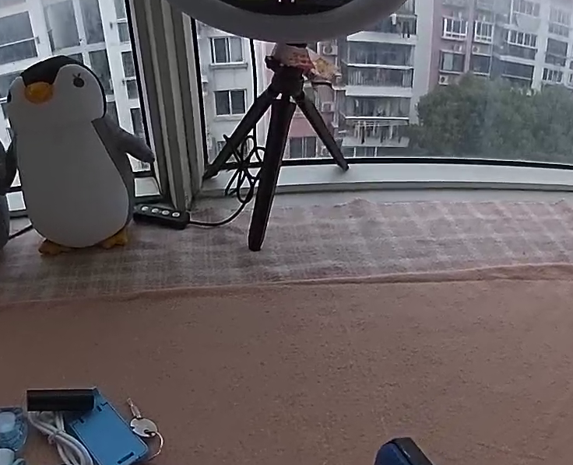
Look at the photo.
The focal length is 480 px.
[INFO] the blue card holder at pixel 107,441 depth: 30 centimetres
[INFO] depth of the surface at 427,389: 37 centimetres
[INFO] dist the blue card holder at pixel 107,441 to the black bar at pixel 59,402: 5 centimetres
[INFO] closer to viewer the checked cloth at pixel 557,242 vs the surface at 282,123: the surface at 282,123
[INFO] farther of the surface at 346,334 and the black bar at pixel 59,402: the surface at 346,334
